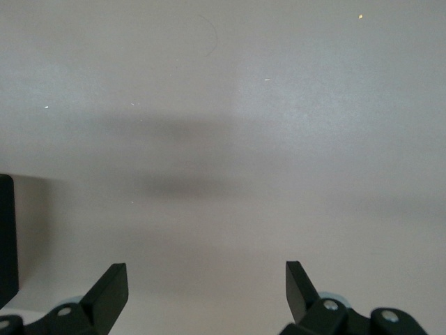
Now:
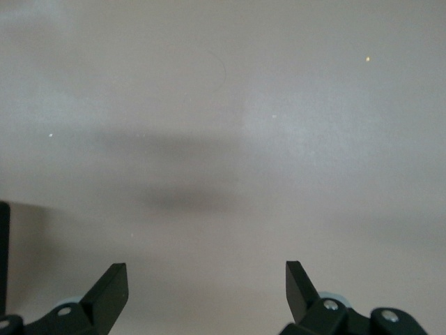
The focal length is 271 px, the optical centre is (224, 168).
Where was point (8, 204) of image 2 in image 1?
[10, 176]
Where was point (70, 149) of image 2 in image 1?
[66, 120]
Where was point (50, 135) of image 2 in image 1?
[46, 106]
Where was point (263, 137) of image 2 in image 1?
[257, 101]
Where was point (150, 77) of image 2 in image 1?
[141, 44]
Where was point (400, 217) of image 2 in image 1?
[392, 176]
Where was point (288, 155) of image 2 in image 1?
[282, 119]
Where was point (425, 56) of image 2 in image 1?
[420, 11]
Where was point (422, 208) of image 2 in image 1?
[414, 166]
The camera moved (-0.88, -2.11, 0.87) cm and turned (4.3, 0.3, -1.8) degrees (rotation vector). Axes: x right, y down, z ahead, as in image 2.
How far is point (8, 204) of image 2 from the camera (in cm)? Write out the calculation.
In image 1: (10, 176)
Lens distortion: small
Corrected for the turn = (10, 176) rotated by (-4.3, -0.3, 1.8) degrees = (6, 190)
Parallax in y = 190 - 204 = -14 px
Pixels from centre = 190 - 168 = 22 px
Depth = (focal length · move down - pixels from centre · move ahead) / parallax = (271 · (-2.11) - 22 · 0.87) / (-14) = (-571.81 - 19.14) / (-14) = -590.95 / (-14) = 42.2 cm
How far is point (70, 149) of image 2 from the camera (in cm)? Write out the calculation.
In image 1: (66, 120)
Lens distortion: small
Corrected for the turn = (66, 120) rotated by (-4.3, -0.3, 1.8) degrees = (67, 136)
Parallax in y = 136 - 149 = -13 px
Pixels from centre = 136 - 168 = -32 px
Depth = (focal length · move down - pixels from centre · move ahead) / parallax = (271 · (-2.11) - (-32) · 0.87) / (-13) = (-571.81 - (-27.84)) / (-13) = -543.97 / (-13) = 41.8 cm
